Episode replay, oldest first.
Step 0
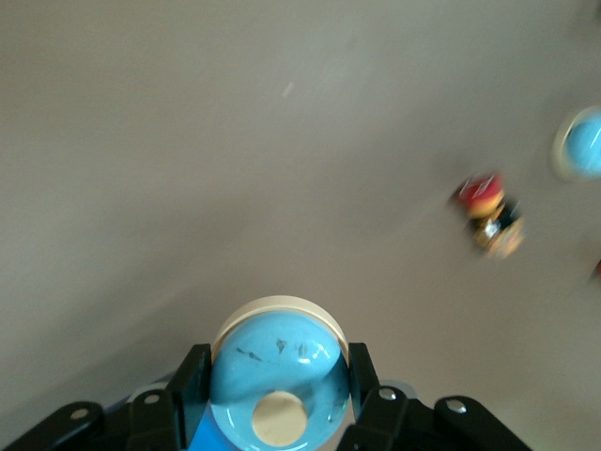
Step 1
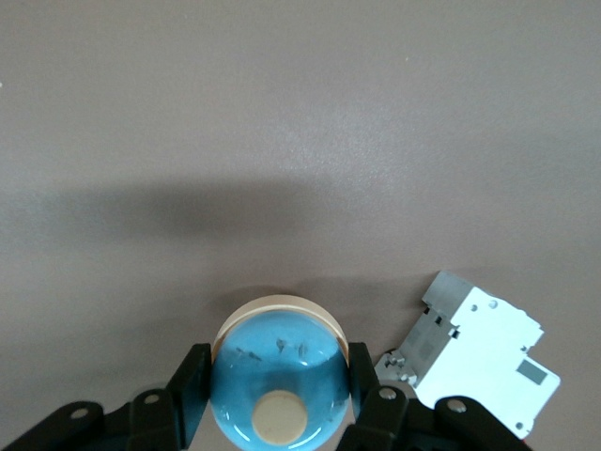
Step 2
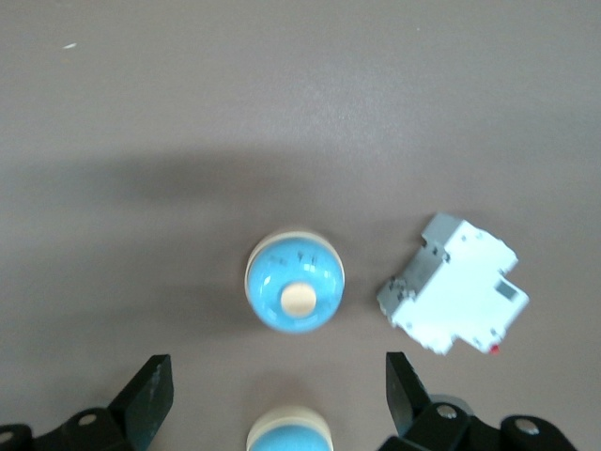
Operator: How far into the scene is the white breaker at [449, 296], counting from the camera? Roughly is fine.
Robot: 22 cm
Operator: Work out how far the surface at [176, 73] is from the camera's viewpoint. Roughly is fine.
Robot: 21 cm
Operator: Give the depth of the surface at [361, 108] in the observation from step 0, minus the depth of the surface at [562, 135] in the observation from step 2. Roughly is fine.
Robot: 10 cm
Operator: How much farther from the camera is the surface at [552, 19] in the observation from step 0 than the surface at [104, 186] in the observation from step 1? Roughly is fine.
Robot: 17 cm
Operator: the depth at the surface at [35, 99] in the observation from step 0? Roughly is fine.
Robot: 29 cm
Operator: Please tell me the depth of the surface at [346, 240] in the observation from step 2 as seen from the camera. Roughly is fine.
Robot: 24 cm
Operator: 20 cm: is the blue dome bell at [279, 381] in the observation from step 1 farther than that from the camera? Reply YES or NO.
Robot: NO
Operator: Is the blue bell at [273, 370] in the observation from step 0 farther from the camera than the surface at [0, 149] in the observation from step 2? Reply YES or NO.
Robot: NO
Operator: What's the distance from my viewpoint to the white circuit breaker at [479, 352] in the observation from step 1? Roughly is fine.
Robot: 17 cm
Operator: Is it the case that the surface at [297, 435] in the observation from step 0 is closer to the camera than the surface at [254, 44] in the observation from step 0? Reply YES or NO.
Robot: YES
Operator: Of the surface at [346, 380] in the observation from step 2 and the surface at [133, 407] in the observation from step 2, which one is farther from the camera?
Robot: The surface at [346, 380] in the observation from step 2
